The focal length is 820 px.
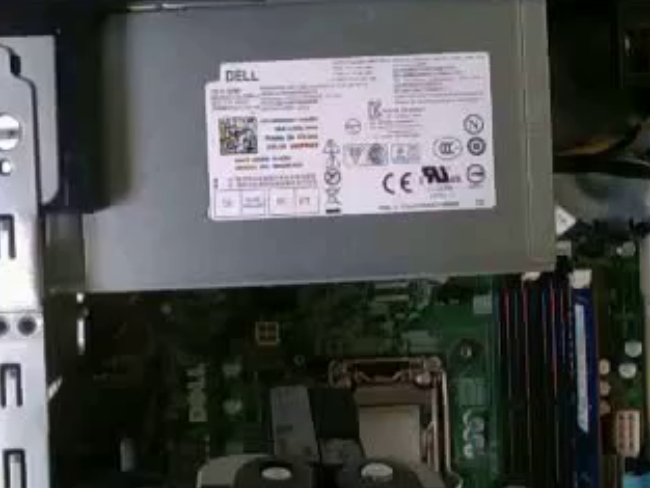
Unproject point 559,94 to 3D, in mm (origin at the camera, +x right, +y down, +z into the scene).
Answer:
(107, -69, 384)

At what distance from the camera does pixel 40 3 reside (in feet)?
0.656

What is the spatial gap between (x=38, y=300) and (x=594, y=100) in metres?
0.278

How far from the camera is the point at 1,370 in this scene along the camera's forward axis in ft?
0.674

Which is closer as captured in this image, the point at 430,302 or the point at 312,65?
the point at 312,65

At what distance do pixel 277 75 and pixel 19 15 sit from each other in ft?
0.227

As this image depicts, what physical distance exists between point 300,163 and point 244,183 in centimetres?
1.6

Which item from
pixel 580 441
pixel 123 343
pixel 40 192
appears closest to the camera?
pixel 40 192

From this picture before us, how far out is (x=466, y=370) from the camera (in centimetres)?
38.5

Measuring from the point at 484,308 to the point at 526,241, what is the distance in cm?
15.4

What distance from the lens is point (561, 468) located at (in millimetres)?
384

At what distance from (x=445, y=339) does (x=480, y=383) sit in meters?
0.026

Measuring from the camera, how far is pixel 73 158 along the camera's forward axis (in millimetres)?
206

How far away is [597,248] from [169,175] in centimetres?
23.3

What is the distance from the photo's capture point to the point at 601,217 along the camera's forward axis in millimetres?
393

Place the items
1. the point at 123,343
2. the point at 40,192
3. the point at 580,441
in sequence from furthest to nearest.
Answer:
the point at 580,441
the point at 123,343
the point at 40,192

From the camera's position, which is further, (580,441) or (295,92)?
(580,441)

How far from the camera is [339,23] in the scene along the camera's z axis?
22.0cm

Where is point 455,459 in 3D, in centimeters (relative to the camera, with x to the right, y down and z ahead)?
(5.8, 9.7, 38.8)

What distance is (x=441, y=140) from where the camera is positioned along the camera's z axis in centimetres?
22.6

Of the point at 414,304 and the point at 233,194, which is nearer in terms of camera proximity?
the point at 233,194

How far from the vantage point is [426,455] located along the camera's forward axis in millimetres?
381

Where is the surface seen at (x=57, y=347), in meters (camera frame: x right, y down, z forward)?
(-0.072, 0.028, 0.216)
